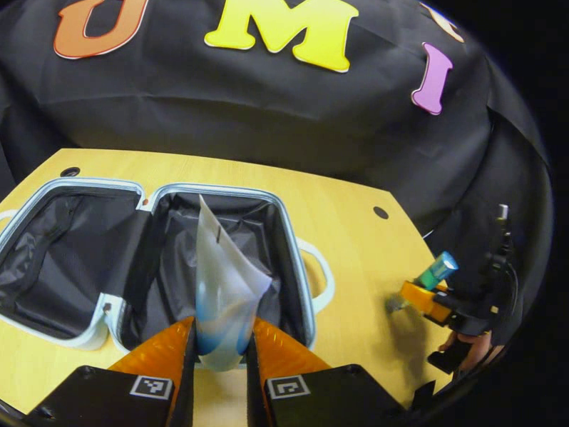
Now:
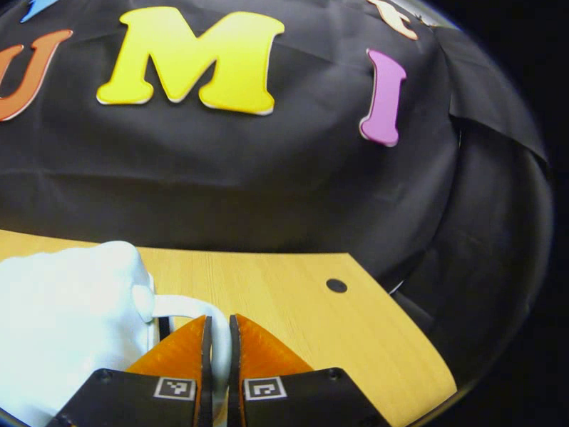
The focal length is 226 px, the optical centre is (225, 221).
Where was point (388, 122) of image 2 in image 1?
[435, 97]
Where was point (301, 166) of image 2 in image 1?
[365, 115]
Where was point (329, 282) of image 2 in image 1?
[375, 208]
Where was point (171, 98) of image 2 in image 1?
[270, 49]
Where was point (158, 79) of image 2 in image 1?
[259, 34]
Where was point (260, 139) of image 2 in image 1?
[337, 89]
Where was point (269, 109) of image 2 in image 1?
[346, 69]
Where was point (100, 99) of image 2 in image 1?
[207, 42]
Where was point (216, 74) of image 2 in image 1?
[306, 38]
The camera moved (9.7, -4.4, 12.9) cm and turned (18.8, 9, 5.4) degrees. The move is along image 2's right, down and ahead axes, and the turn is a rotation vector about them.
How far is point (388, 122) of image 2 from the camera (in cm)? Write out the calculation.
In image 1: (435, 97)
Lens distortion: too large to triangulate
Estimated depth ~ 39.8 cm
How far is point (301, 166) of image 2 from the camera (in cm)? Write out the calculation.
In image 1: (365, 115)
Lens distortion: too large to triangulate
Estimated depth ~ 44.1 cm
